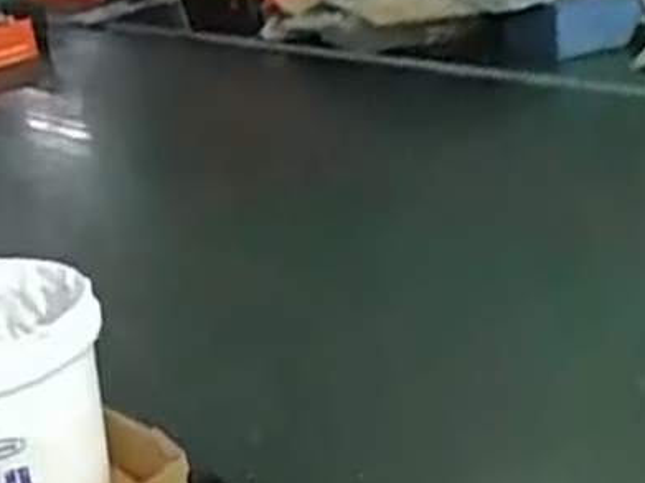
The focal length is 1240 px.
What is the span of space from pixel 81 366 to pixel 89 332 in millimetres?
17

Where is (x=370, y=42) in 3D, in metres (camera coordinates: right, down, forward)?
(0.058, -0.243, 1.537)

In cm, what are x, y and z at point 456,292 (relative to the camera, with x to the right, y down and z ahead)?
(17.9, 6.9, 168.2)

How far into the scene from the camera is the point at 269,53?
163.9 centimetres

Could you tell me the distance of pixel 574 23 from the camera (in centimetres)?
141.3

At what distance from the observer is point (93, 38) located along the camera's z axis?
6.682ft

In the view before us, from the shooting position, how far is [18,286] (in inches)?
25.87

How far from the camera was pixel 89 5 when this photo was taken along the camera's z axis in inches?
83.45

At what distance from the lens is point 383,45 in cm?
155.0

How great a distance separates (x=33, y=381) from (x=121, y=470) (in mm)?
111

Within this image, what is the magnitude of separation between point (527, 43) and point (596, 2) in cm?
9.2

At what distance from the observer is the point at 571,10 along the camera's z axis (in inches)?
54.85

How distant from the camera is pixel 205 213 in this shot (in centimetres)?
118.4

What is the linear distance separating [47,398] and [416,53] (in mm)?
1059

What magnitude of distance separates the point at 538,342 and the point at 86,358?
1140 millimetres

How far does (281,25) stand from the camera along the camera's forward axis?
165.8cm

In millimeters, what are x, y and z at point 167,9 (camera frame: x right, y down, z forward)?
(-271, -404, 2182)
